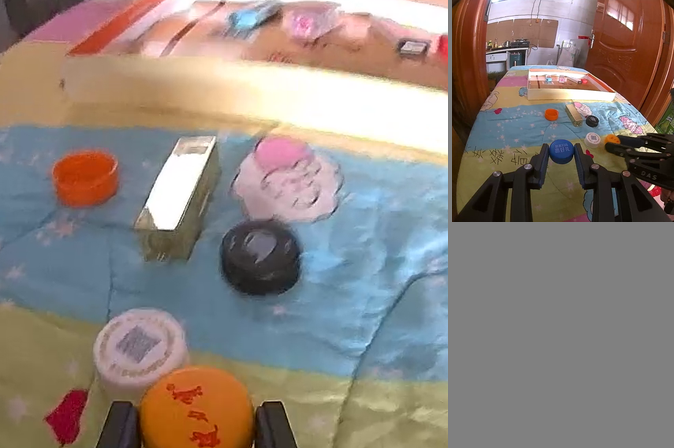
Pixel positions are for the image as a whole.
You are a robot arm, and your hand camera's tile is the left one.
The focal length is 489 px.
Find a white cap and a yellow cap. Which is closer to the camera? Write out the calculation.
White cap: pixel (139, 348), depth ≈ 14.8 cm
Yellow cap: pixel (197, 433), depth ≈ 11.5 cm
Compare the depths: 11.5 < 14.8
Closer: yellow cap
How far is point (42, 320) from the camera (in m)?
0.173
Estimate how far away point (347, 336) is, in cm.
15.8
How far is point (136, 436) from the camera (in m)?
0.112
